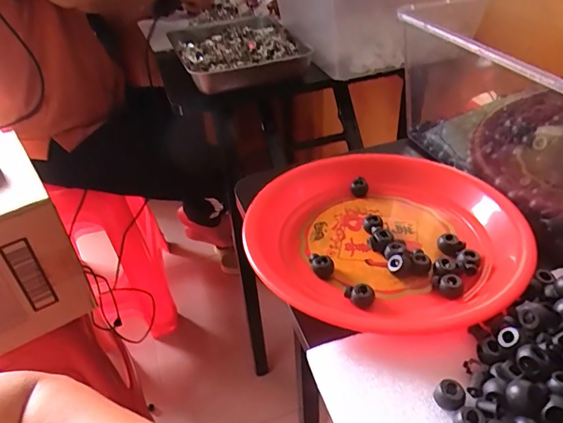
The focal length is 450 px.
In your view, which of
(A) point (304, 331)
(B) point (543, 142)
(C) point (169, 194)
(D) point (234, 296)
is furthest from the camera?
(D) point (234, 296)

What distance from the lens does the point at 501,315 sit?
306 millimetres

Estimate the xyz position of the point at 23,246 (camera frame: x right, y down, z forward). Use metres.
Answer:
(-0.351, 0.047, 0.615)

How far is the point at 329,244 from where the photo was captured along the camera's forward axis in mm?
399

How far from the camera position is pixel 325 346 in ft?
1.01

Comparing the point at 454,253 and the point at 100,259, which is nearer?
the point at 454,253

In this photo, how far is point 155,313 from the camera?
1188mm

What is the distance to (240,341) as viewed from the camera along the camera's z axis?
45.88 inches

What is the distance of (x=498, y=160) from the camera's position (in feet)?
1.49

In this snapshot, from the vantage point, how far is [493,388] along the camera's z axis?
26.4 centimetres

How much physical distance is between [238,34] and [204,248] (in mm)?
801

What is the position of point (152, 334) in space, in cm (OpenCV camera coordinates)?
(-34.2, 32.5, 120.1)

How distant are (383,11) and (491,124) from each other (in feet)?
0.95

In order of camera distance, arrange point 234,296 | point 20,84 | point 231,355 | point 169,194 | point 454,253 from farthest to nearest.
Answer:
point 234,296, point 231,355, point 169,194, point 20,84, point 454,253

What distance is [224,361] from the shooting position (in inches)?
45.89

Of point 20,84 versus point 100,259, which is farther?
point 100,259

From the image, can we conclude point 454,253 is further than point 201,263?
No

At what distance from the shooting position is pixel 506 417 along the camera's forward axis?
0.26 meters

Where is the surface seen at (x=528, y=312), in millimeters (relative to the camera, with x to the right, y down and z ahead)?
(162, 66, 297)

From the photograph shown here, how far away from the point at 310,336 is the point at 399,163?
0.711 ft

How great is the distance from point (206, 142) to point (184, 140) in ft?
0.14

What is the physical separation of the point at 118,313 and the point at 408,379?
0.97 meters

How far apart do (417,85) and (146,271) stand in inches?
31.03
